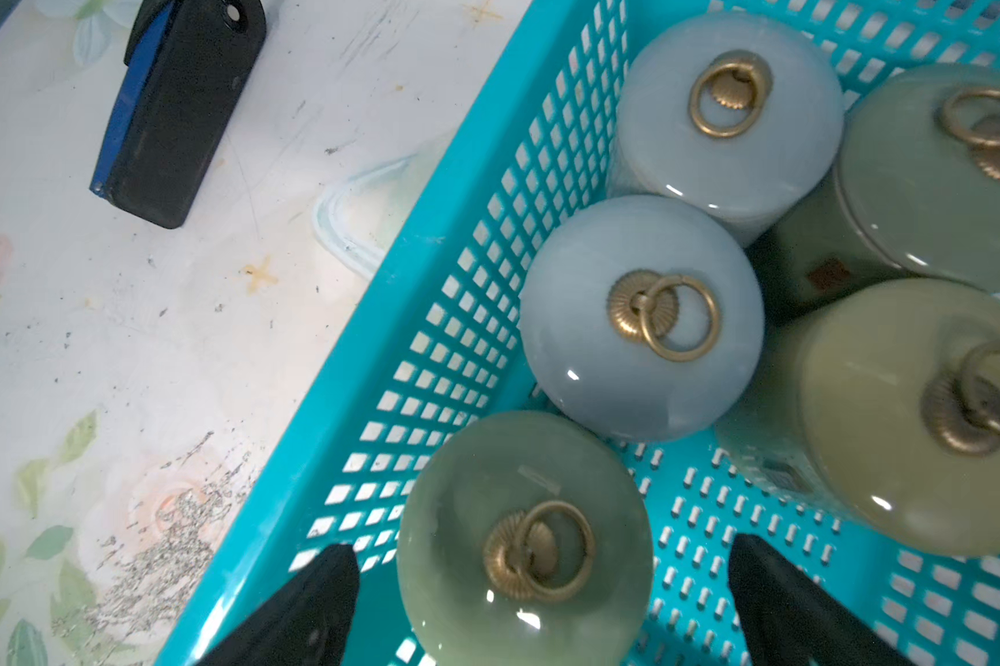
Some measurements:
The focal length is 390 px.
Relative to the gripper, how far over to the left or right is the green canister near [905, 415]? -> Right 10.9 cm
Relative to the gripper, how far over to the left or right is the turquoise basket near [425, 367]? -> Left 3.9 cm
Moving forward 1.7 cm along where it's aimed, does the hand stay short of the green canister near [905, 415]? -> Yes
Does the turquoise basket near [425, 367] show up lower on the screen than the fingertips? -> No
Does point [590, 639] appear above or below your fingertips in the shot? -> Below
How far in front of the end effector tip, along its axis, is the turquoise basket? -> 5.9 cm
